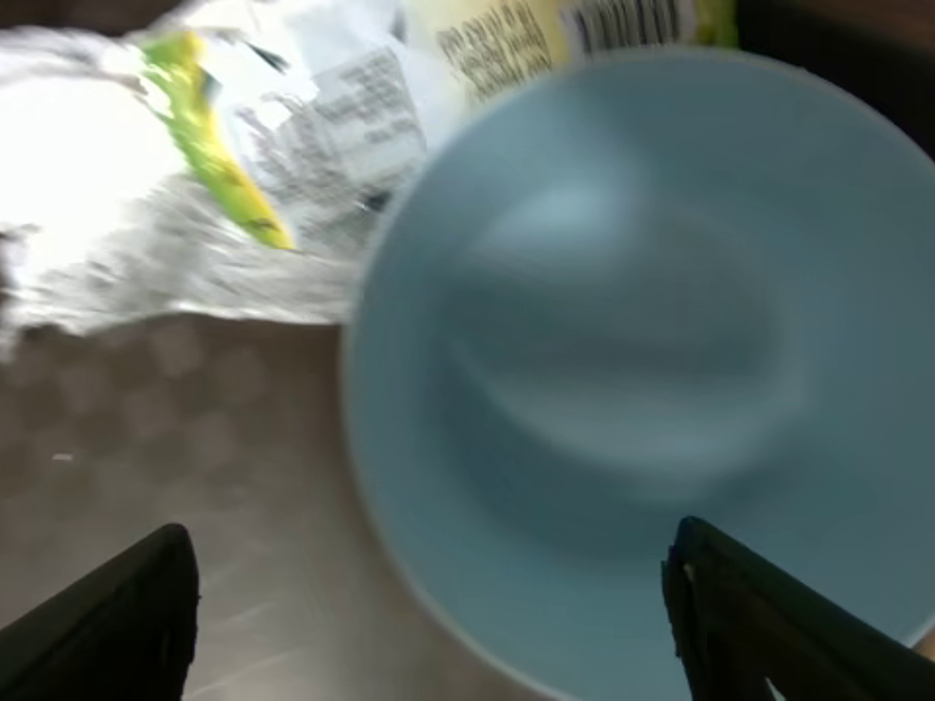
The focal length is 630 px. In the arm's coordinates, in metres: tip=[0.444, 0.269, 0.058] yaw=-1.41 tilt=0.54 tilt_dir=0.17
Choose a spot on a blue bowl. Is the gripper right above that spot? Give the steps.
Blue bowl: at (684, 328)
Where the gripper would land: (420, 552)
Error right in the picture ≈ 0.066 m
Error up in the picture ≈ 0.047 m
Picture right, in the arm's axes = (cos(yaw), sin(yaw)) = (cos(-1.41), sin(-1.41)) = (0.160, -0.987)
Picture up, in the arm's axes = (-sin(yaw), cos(yaw)) = (0.987, 0.160)
Move = error right · picture right + error up · picture up = 0.066 · (0.160, -0.987) + 0.047 · (0.987, 0.160) = (0.057, -0.058) m
New position = tip + move = (0.444, 0.269) + (0.057, -0.058) = (0.501, 0.211) m
Length of the move = √(0.057² + (-0.058)²) = 0.081 m
Lined up (within 0.02 m)? 0.081 ≥ 0.02, so no
